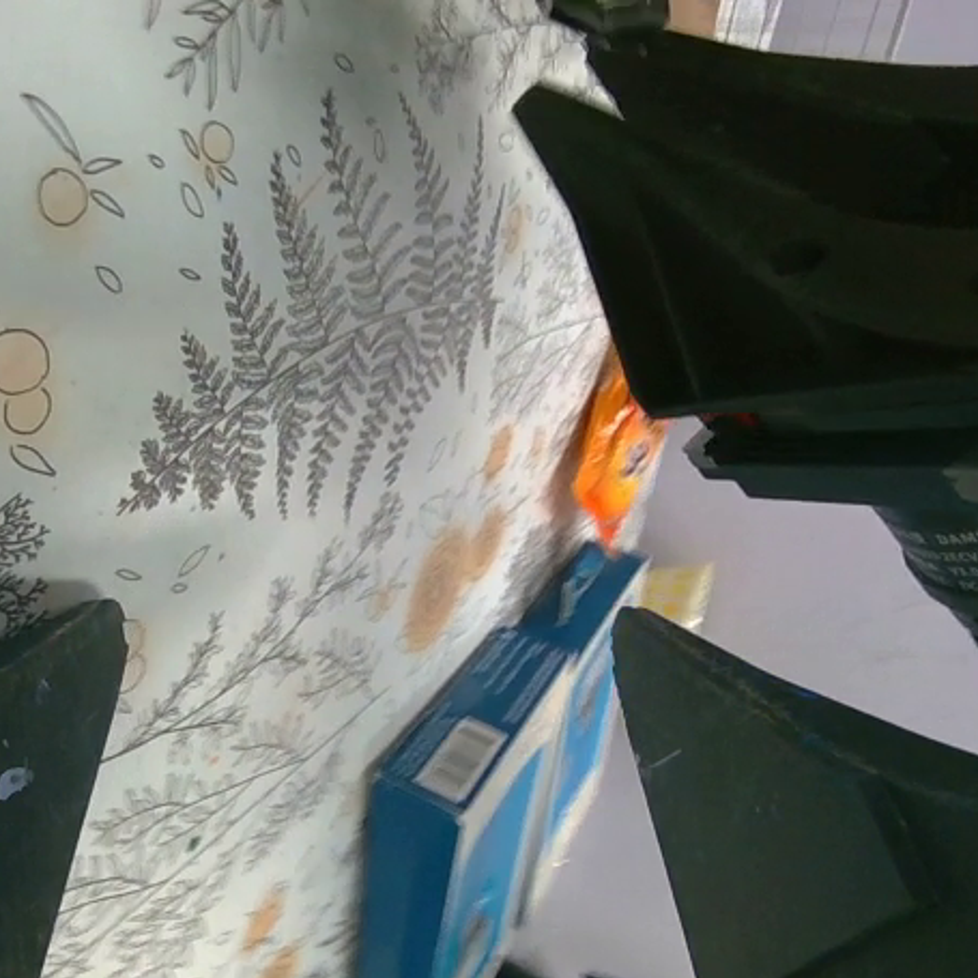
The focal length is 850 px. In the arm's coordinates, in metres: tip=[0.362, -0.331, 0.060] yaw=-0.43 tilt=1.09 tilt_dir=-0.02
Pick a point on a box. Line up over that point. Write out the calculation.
Box: pixel (463, 785)
Going straight down, the gripper lands at: (183, 563)
Error right in the image ≈ 0.087 m
Error up in the image ≈ -0.126 m
Image right, in the arm's axes = (cos(yaw), sin(yaw)) = (cos(-0.43), sin(-0.43)) = (0.909, -0.417)
Image up, in the arm's axes = (-sin(yaw), cos(yaw)) = (0.417, 0.909)
Move = error right × image right + error up × image up = 0.087 × (0.909, -0.417) + (-0.126) × (0.417, 0.909) = (0.027, -0.151) m
Target = tip + move = (0.362, -0.331) + (0.027, -0.151) = (0.389, -0.482) m
Distance to move = √(0.027² + (-0.151)²) = 0.153 m
Lined up before the move (within 0.02 m)? 0.153 ≥ 0.02, so no
